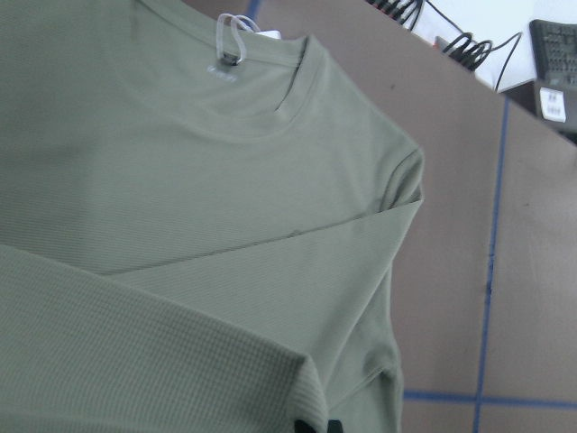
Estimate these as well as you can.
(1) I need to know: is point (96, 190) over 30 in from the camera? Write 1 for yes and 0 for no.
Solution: 0
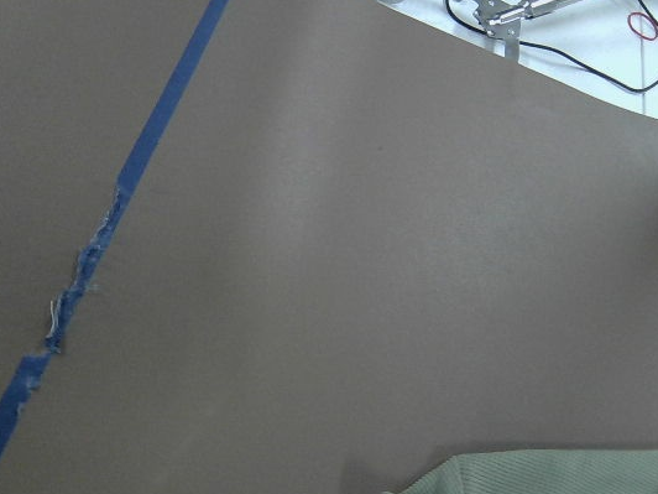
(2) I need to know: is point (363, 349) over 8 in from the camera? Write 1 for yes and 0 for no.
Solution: 1
